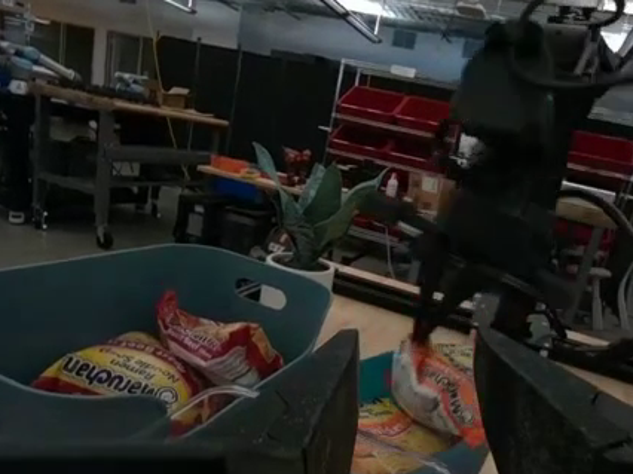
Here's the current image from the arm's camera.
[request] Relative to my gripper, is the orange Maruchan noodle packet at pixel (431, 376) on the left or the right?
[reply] right
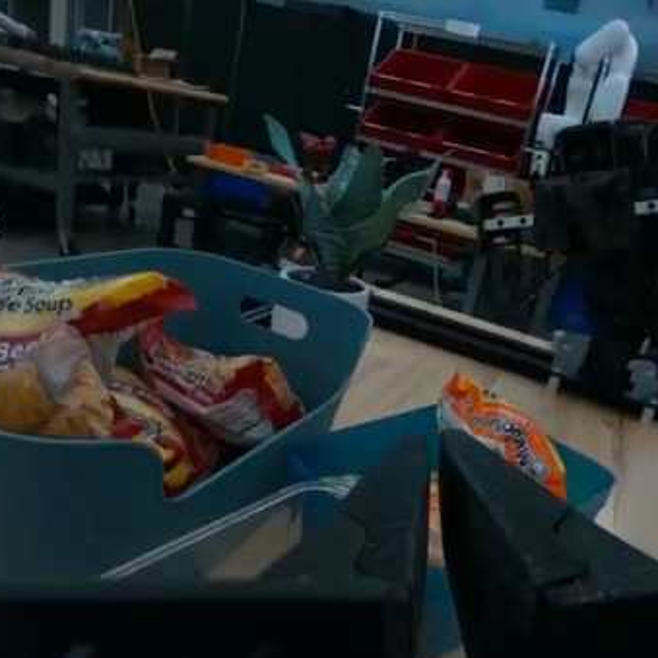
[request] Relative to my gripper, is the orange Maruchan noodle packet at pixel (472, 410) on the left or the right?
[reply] right
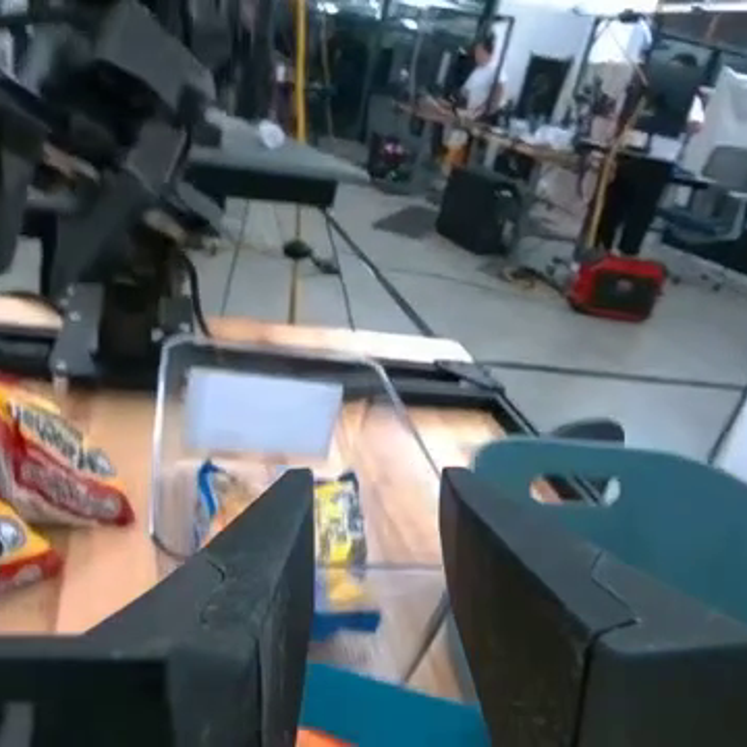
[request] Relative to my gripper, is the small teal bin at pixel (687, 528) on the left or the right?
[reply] right
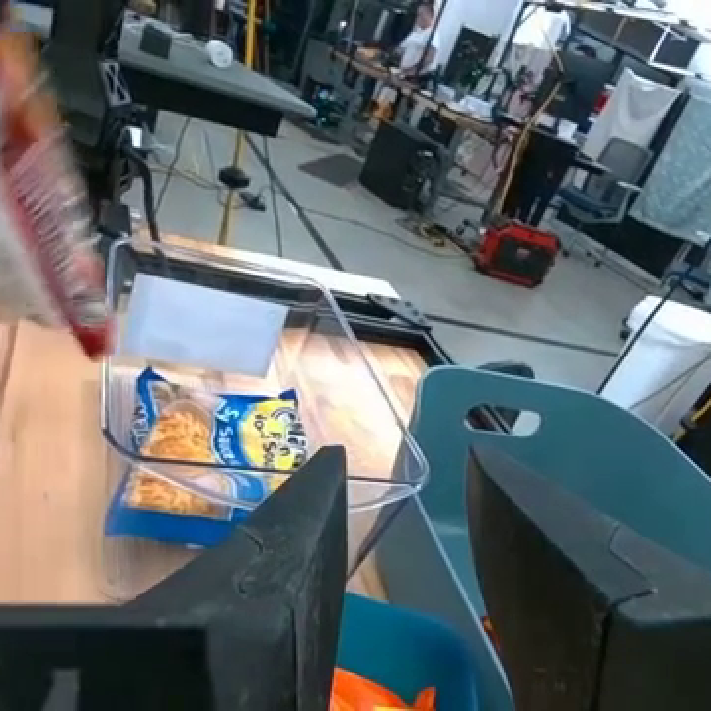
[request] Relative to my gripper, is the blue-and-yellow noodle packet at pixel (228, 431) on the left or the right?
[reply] left
